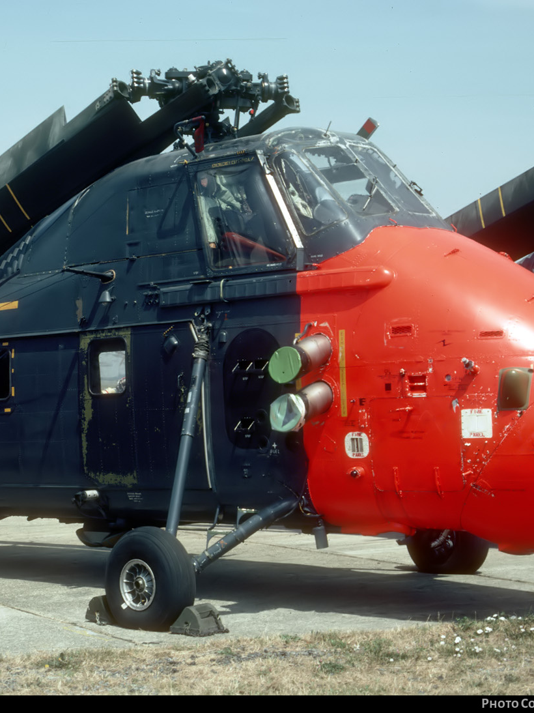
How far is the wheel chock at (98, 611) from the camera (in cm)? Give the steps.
Endpoints: (101, 594), (101, 625)
True size ≈ 23.5 cm
Apparent size = 625 − 594 = 31 px
Focal length ≈ 1020 px
Distance from the camera = focal length × true size ÷ apparent size = 1020 × 23.5 ÷ 31 = 773.2 cm
